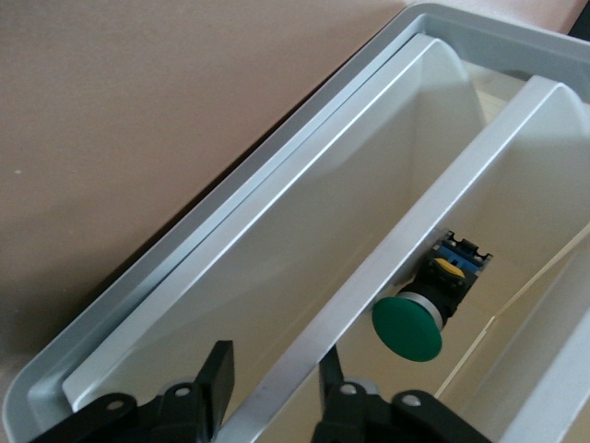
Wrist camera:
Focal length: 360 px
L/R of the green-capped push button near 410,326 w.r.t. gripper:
right
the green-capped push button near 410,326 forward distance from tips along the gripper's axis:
3 centimeters
